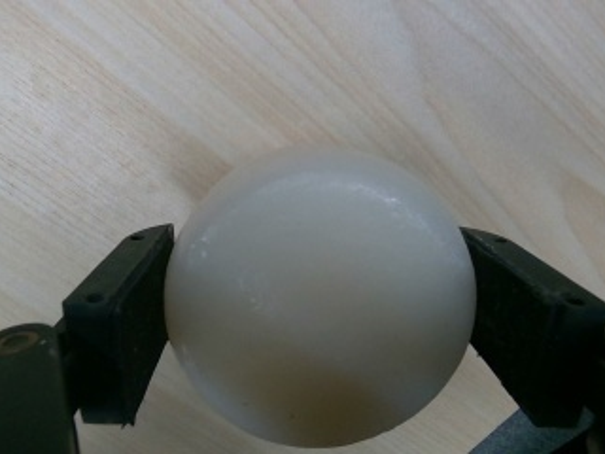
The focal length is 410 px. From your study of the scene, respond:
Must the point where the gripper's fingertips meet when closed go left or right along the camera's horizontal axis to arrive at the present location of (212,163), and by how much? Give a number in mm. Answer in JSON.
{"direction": "left", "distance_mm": 30}

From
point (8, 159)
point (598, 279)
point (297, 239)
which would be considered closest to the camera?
point (297, 239)

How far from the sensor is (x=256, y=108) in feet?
0.40

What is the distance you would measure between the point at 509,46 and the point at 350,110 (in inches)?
1.98

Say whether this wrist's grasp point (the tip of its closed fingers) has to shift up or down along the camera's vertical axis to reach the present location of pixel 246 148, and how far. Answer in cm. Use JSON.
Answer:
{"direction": "up", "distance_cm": 3.1}

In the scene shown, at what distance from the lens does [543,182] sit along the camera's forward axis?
0.455 ft

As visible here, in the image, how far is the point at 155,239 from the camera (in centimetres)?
8.7

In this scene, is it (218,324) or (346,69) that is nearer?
(218,324)

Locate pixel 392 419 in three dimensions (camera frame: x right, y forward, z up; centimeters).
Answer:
(1.8, 8.5, -3.9)

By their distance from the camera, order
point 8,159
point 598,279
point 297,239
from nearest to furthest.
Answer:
point 297,239
point 8,159
point 598,279

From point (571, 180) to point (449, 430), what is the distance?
104mm

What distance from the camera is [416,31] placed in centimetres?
12.1

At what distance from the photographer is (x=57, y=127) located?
0.390 feet

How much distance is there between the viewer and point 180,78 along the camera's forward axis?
0.12m

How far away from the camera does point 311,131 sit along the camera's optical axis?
0.415ft

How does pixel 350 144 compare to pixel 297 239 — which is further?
pixel 350 144

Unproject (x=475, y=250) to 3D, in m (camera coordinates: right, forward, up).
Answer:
(0.037, 0.090, -0.005)

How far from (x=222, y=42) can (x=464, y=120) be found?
0.252ft

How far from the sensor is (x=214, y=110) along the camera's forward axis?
0.401ft

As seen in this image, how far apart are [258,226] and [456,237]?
3.9 cm

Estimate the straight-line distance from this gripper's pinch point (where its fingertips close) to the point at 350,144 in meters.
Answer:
0.04

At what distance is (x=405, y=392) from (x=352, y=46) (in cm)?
9.4

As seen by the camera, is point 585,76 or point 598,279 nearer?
point 585,76

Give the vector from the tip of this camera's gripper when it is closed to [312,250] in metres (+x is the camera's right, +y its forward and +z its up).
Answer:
(0.000, -0.037, 0.002)

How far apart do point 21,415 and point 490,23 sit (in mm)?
143

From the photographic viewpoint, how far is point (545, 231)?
144 mm

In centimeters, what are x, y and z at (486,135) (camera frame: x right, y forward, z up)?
(5.8, 13.2, 2.9)
